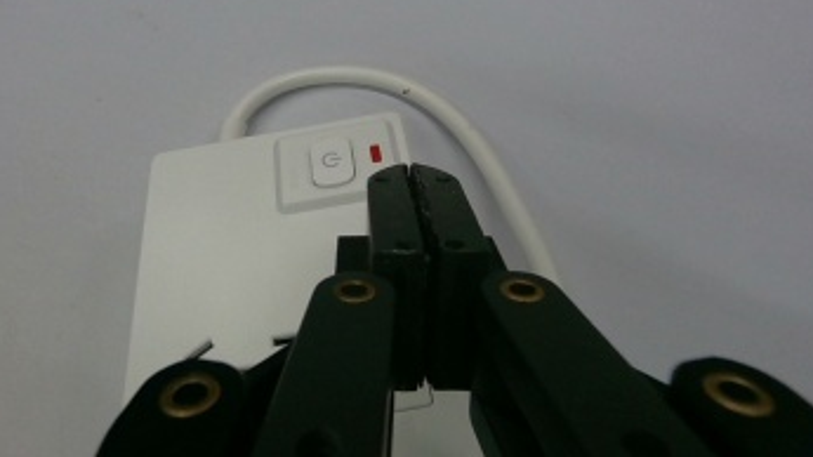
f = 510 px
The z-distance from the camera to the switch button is sixteen centimetres.
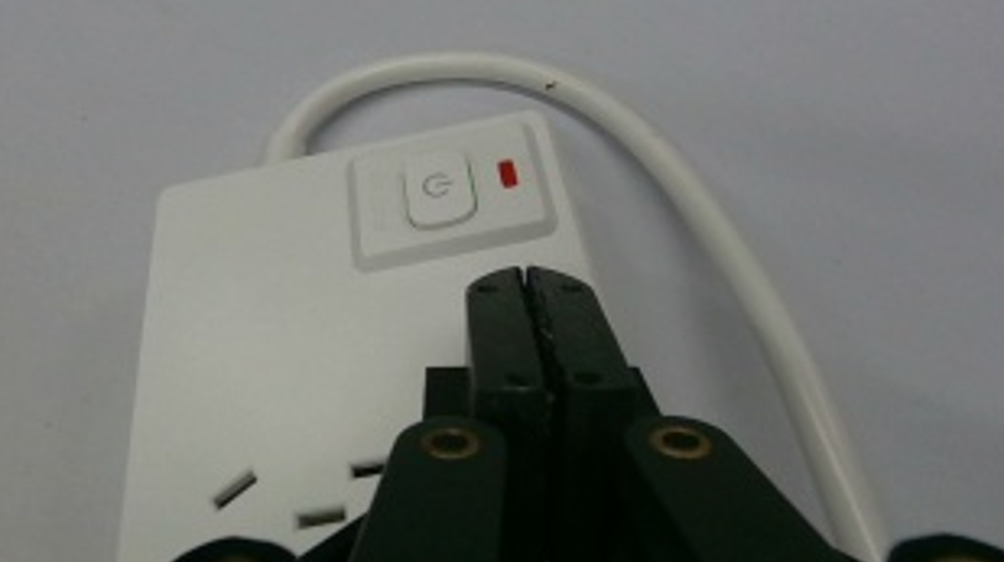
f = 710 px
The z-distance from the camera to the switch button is fourteen centimetres.
